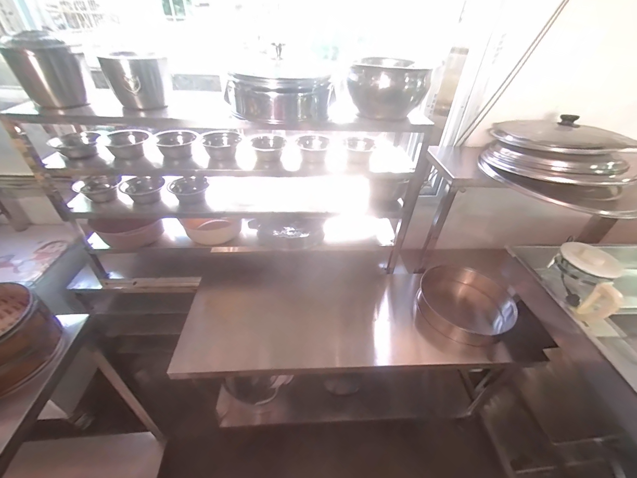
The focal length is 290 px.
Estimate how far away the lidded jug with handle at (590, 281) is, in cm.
89.0
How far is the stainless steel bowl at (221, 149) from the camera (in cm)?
98.3
